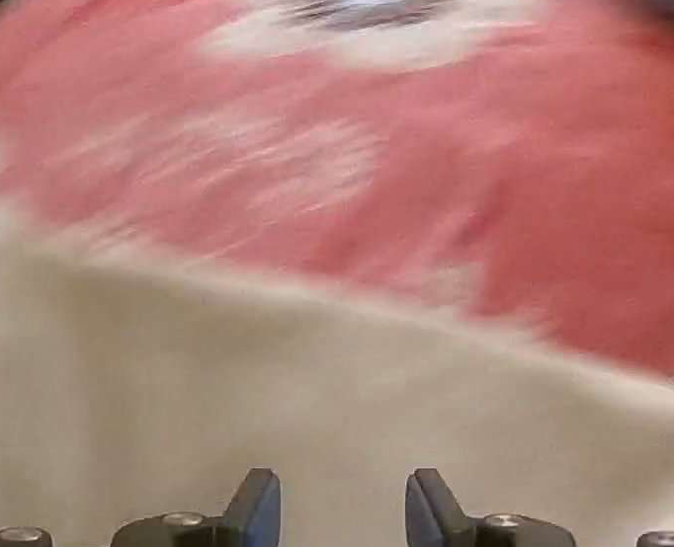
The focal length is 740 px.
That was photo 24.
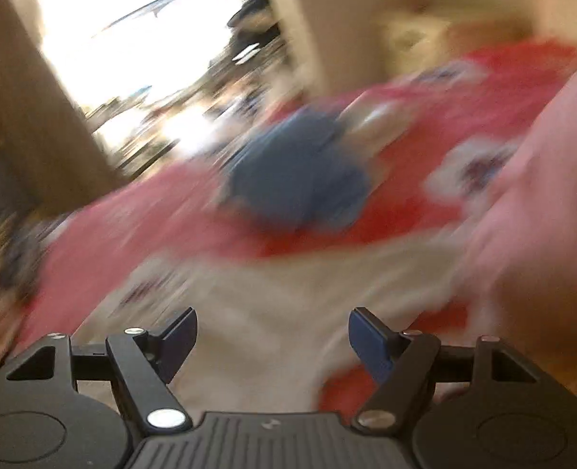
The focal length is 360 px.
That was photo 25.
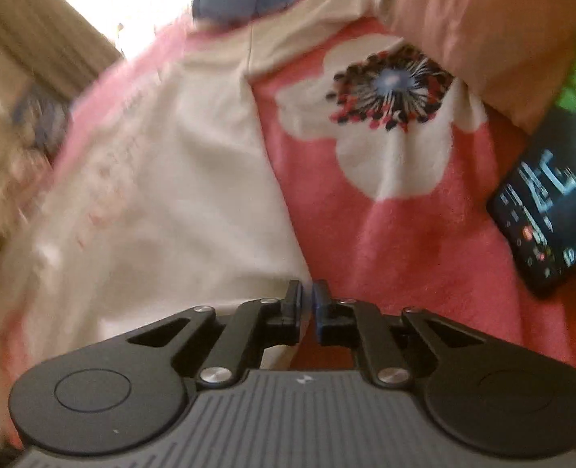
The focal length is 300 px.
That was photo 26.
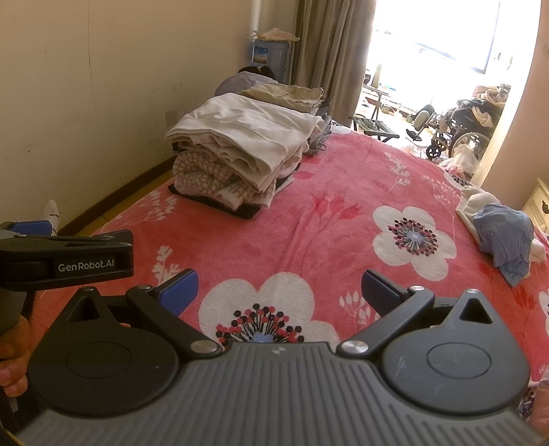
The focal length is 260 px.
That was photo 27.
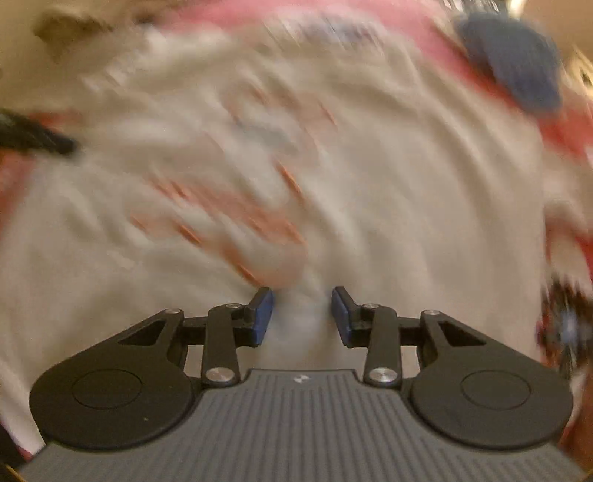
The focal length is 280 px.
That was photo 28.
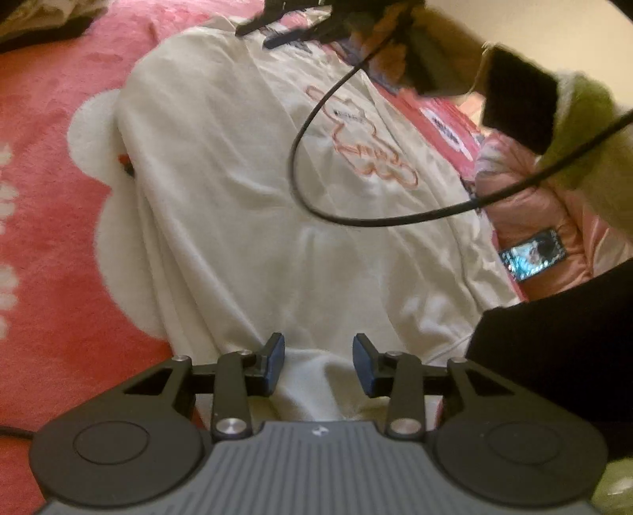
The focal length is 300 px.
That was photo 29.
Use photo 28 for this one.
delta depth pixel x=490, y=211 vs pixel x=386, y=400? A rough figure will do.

I'd say 15 centimeters.

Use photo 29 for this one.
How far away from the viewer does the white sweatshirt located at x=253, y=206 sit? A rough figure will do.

I'd estimate 19 centimeters.

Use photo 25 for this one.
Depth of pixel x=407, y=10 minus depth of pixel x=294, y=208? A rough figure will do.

Roughly 91 centimeters.

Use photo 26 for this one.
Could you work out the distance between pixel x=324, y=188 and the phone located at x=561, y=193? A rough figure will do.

Around 16 centimeters, point to point.

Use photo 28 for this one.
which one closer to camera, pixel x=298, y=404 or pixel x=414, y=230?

That's pixel x=298, y=404.

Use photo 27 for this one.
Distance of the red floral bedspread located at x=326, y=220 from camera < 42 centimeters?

no

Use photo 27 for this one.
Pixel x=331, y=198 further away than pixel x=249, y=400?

yes

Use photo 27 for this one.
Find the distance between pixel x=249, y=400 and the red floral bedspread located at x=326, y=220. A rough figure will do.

About 51 centimeters apart.

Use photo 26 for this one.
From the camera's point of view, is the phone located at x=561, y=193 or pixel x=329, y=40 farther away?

I'd go with pixel x=329, y=40.

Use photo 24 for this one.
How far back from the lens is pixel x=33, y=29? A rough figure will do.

Approximately 56 centimeters.

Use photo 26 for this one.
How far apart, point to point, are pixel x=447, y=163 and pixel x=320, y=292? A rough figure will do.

Just about 14 centimeters.

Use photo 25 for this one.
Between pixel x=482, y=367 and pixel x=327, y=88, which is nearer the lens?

Pixel x=482, y=367 is closer to the camera.

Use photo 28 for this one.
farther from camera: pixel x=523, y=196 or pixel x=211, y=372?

Looks like pixel x=523, y=196.

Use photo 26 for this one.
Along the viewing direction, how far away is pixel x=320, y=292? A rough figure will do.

Looks like 12 centimeters.

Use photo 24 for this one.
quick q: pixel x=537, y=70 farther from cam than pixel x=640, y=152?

yes

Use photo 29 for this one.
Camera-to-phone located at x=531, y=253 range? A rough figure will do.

Roughly 48 centimeters from the viewpoint.

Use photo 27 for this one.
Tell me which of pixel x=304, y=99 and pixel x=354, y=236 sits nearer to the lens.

Pixel x=354, y=236, it seems.

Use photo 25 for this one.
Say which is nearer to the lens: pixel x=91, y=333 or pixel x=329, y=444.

Pixel x=329, y=444.

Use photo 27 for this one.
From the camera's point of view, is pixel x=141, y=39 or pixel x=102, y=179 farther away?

Pixel x=102, y=179 is further.

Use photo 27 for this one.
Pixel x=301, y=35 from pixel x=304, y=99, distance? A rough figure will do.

Close to 120 centimeters.

